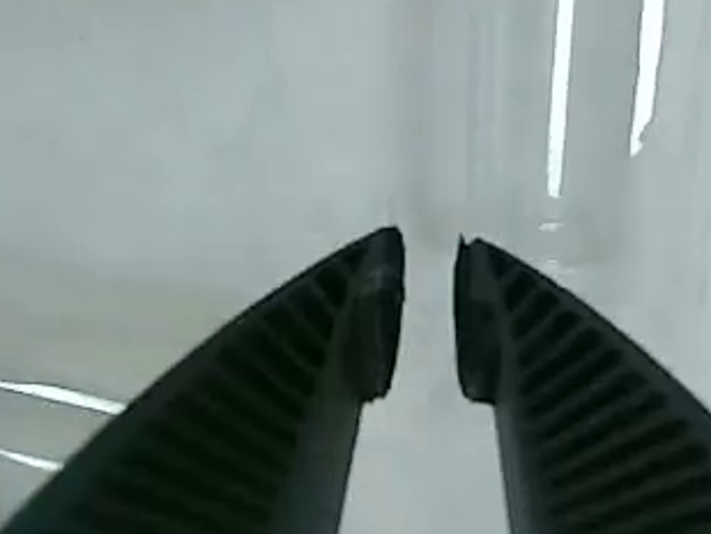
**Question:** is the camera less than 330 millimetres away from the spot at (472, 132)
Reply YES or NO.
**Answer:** YES

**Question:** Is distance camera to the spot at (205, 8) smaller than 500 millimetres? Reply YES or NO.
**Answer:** YES

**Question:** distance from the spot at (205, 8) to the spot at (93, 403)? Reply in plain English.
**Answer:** Roughly 87 millimetres in a straight line.

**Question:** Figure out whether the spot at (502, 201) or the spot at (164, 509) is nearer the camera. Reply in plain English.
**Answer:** That's the spot at (164, 509).

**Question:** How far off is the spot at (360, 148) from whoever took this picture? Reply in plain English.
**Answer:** Approximately 194 millimetres.

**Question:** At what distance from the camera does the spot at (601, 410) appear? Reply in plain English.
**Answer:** The spot at (601, 410) sits about 104 millimetres away.

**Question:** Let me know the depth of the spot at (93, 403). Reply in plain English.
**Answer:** Close to 224 millimetres.

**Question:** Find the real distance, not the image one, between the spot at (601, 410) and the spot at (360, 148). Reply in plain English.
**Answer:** Best guess: 100 millimetres.

